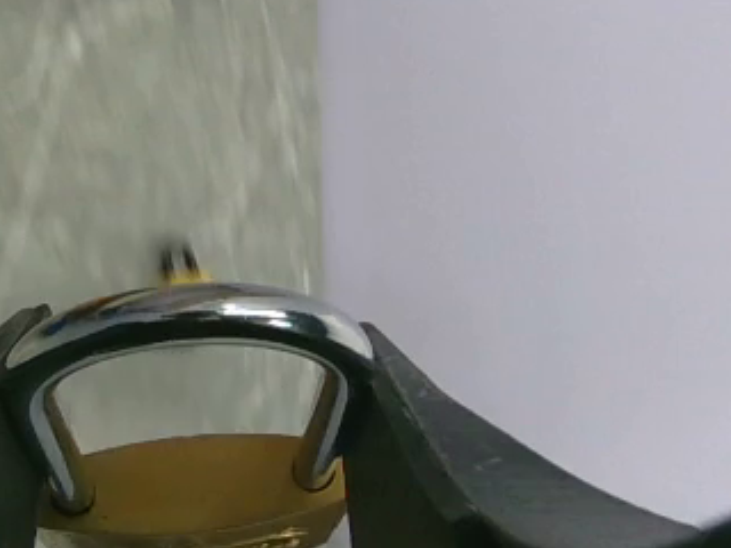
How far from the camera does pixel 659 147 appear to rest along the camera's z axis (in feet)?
2.648

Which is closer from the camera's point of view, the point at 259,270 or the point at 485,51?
the point at 259,270

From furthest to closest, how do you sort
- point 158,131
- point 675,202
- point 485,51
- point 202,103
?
point 485,51 > point 675,202 > point 202,103 > point 158,131

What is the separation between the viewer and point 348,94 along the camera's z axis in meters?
0.918

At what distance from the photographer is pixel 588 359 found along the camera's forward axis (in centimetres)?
82.4

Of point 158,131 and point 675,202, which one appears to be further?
point 675,202

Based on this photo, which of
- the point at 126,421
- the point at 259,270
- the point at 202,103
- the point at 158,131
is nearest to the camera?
the point at 126,421

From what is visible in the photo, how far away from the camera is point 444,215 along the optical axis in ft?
2.877

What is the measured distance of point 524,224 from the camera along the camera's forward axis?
849mm

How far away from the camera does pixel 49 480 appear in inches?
4.88

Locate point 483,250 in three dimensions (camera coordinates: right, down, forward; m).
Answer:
(0.108, -0.023, 0.862)

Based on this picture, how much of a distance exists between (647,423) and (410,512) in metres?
0.765

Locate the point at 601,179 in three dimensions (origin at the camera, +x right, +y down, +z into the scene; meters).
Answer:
(0.207, -0.085, 0.824)

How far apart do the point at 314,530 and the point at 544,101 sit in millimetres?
751

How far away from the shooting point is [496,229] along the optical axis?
858 millimetres

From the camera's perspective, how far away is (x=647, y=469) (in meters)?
0.804

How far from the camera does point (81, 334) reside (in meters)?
0.097

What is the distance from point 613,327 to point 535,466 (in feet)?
2.472

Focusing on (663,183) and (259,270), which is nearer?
(259,270)

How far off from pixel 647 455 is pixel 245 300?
2.506 feet

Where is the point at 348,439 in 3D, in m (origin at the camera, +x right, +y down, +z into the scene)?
(-0.003, 0.023, 0.127)

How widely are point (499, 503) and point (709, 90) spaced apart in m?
0.788

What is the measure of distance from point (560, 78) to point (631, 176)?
0.110 meters
